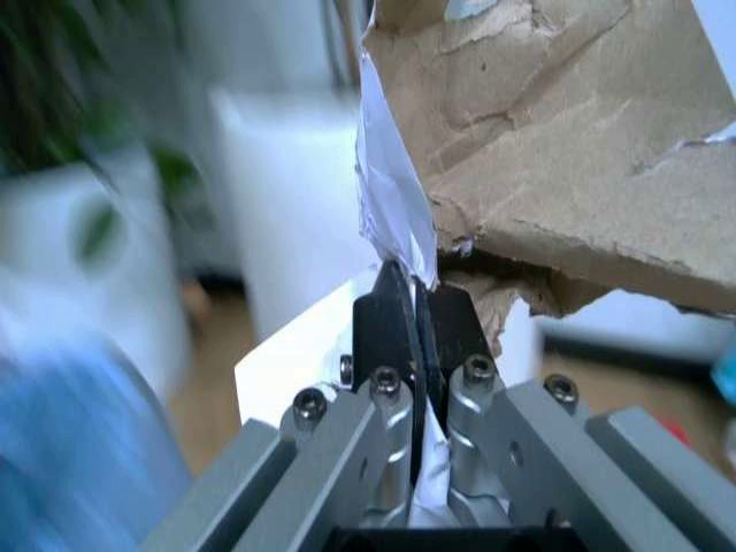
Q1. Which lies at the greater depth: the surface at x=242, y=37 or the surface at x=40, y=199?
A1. That would be the surface at x=242, y=37.

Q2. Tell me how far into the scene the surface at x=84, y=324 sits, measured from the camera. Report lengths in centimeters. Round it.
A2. That's 71 cm.

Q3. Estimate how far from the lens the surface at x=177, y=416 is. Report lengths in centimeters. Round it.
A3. Approximately 85 cm.

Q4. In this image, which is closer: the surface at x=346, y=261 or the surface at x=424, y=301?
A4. The surface at x=424, y=301 is the nearer one.

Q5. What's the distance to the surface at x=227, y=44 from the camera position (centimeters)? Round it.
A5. That's 93 cm.

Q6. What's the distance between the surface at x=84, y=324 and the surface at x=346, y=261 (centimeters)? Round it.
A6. About 64 cm, straight-line.

